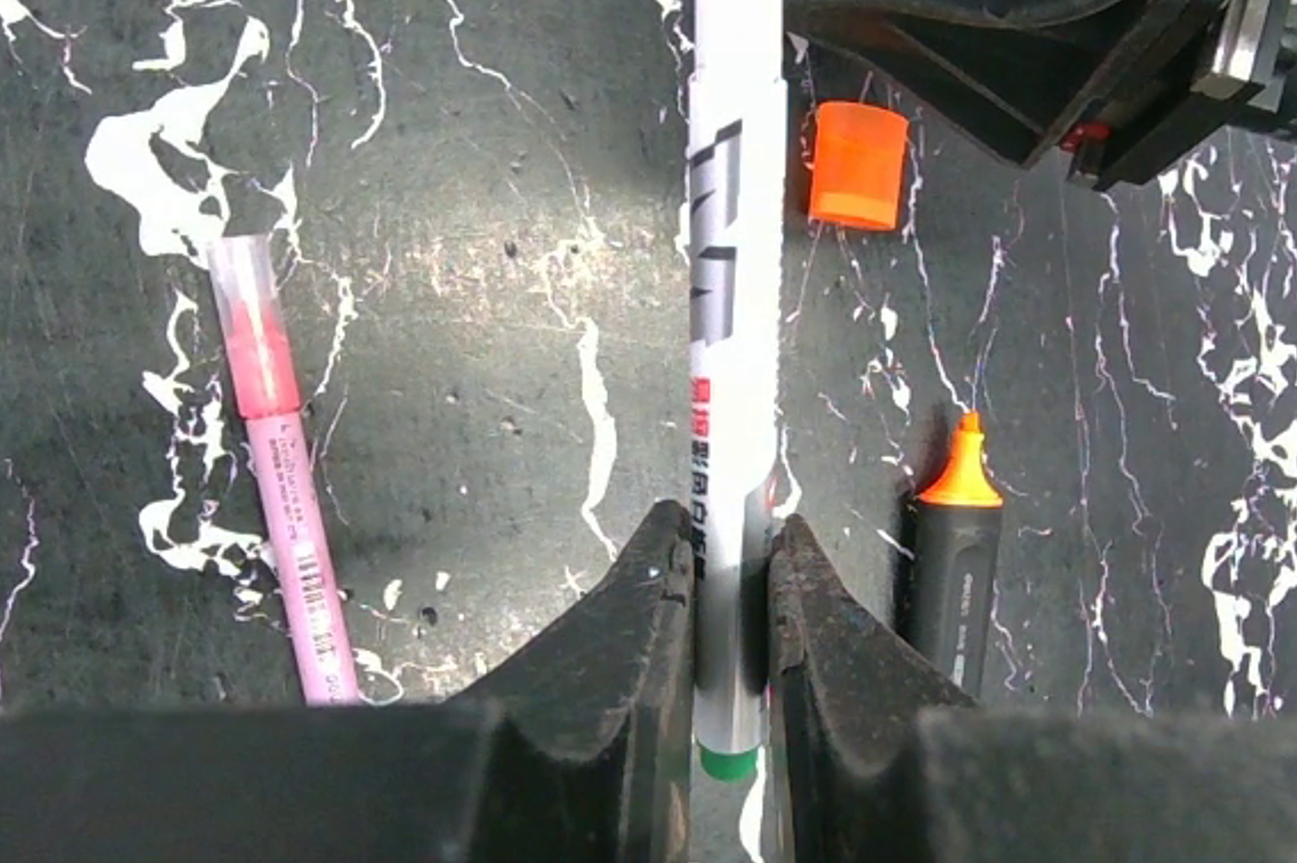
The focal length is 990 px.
Question: How much distance lies between the orange cap at pixel 862,131 and the thick marker at pixel 955,512, point to point (inches)?
Answer: 4.3

Question: Please tell me the depth of the orange cap at pixel 862,131 as seen from the camera. Use inches.
Answer: 10.6

Question: The orange cap at pixel 862,131 — how wide is it in reality (inches)?
Answer: 1.0

Question: Given the thick marker at pixel 955,512 and the pink pen, return the one closer to the camera.
Answer: pink pen

